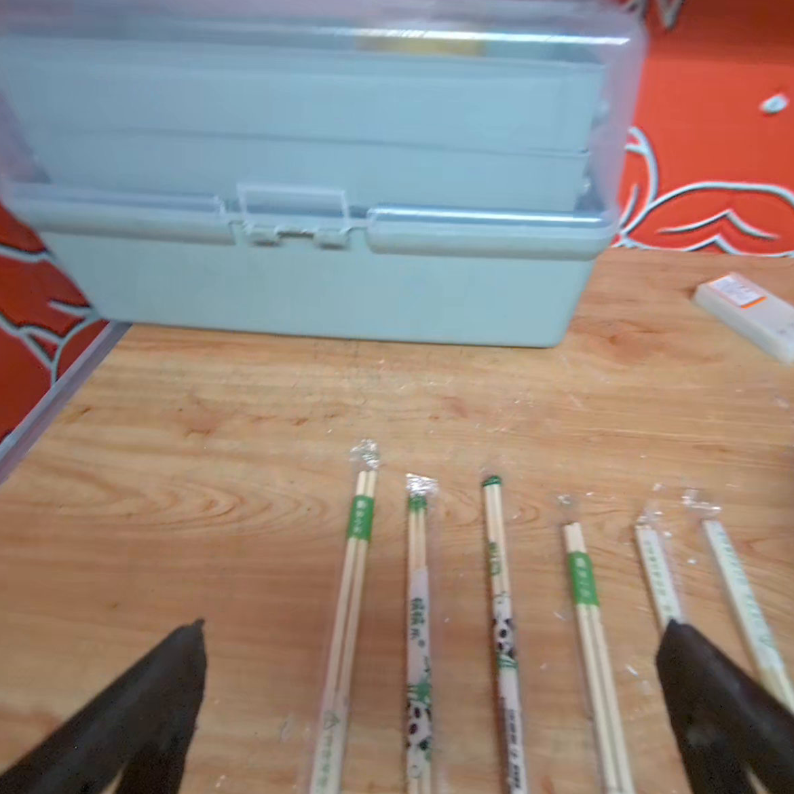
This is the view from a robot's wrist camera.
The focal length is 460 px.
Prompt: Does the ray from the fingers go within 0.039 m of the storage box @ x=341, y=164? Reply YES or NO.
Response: NO

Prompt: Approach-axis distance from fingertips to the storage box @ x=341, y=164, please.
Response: 0.261 m or so.

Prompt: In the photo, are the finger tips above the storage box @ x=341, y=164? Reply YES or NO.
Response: NO.

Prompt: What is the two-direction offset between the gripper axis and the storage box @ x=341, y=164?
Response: The gripper should go 0.055 m left and 0.075 m up.

